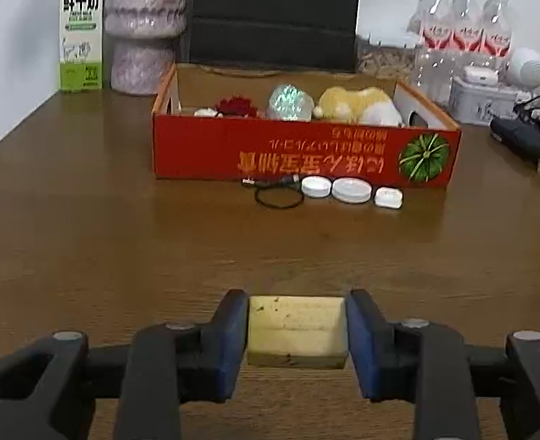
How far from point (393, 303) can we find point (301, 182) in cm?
20.3

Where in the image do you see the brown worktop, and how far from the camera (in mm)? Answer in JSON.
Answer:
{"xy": [39, 238], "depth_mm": 417}

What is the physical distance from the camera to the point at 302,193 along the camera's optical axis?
0.53m

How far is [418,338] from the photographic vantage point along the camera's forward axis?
10.0 centimetres

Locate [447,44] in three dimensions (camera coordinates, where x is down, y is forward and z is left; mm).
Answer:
(-302, 828, -307)

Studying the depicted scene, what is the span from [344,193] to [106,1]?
511 millimetres

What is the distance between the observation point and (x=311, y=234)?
461 millimetres

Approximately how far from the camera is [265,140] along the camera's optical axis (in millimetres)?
518

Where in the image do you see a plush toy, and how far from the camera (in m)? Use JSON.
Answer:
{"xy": [359, 106], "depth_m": 0.680}

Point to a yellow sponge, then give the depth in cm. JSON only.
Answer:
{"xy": [297, 330], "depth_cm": 14.4}

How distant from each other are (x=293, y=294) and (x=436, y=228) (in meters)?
0.18

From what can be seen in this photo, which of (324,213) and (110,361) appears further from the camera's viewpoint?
(324,213)

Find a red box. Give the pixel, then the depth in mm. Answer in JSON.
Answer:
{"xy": [304, 154], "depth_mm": 531}

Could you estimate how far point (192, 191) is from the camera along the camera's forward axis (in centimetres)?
51.5

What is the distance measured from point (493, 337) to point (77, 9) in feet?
2.44

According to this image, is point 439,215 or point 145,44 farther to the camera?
point 145,44

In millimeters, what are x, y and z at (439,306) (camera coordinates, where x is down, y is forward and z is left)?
(68, 378, -128)

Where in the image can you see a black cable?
(279, 194)

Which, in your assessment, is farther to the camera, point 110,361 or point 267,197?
point 267,197

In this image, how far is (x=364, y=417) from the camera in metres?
0.28

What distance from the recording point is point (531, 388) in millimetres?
75

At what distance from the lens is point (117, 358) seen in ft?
0.33
